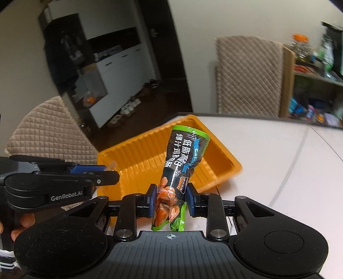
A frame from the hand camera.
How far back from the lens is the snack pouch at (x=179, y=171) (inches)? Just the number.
5.3
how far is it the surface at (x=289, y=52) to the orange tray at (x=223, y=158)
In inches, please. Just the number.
30.6
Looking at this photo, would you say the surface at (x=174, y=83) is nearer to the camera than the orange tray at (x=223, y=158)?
No.
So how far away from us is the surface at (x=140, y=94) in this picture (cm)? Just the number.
261.6
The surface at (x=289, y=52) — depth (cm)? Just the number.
55.2
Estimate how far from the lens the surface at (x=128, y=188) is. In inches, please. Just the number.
14.2
